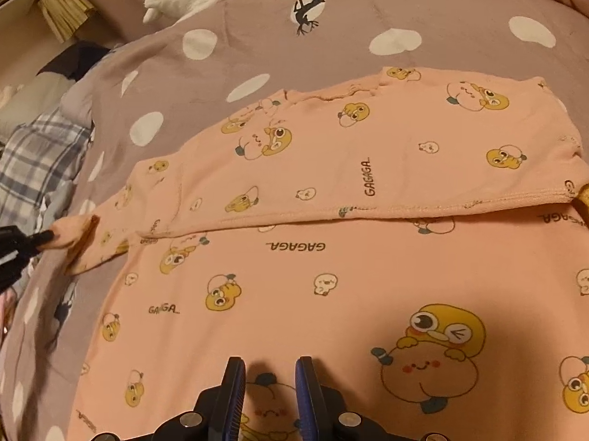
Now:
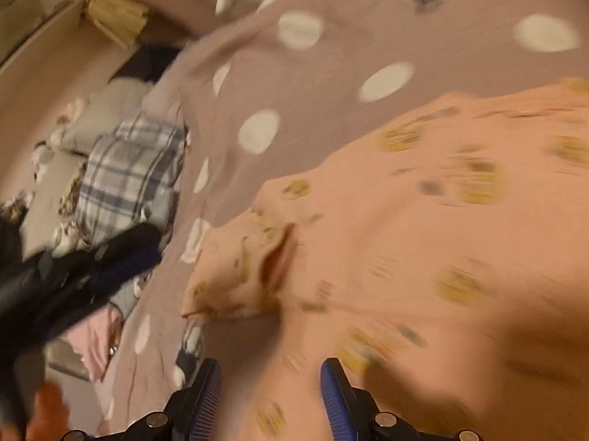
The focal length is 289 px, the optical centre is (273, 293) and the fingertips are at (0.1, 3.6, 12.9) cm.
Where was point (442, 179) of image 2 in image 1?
[250, 144]
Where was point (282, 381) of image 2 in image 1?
[119, 296]
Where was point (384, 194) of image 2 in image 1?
[211, 159]
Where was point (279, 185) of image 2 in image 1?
[147, 164]
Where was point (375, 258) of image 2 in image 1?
[192, 199]
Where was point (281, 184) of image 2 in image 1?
[148, 163]
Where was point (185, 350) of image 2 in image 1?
[61, 303]
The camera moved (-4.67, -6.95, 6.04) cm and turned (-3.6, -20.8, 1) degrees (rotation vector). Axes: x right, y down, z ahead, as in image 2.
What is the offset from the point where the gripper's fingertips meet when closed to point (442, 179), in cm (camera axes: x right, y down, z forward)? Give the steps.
Match in image 1: (250, 144)
Lens distortion: too large to triangulate
Depth by eye: about 14.5 cm
Right of the camera: about 10.4 cm
Down from the camera: about -7.0 cm
Offset = (right, down, depth) - fingertips = (10.4, -7.0, 14.5) - (0.1, 3.6, 12.9) = (10.3, -10.6, 1.6) cm
Is that point where the fingertips would close? no
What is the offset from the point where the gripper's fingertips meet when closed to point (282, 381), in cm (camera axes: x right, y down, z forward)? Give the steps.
Match in image 1: (119, 296)
Lens distortion: significant, but it mostly cancels in the depth
With the camera's turn undone = (119, 296) rotated by (3.6, 20.8, -1) degrees = (236, 280)
Parallax in y = 280 - 381 = -101 px
Pixels from centre = 280 - 293 = -13 px
Depth = (focal length * move down - pixels from centre * move ahead) / parallax = (289 * (-6.95) - (-13) * 6.04) / (-101) = (-2008.55 - (-78.52)) / (-101) = -1930.03 / (-101) = 19.1 cm
Right of the camera: about 0.6 cm
Down from the camera: about 6.0 cm
Offset = (right, down, depth) - fingertips = (0.6, 6.0, 19.1) - (0.1, 3.6, 12.9) = (0.5, 2.4, 6.2) cm
Is that point where the fingertips would close? no
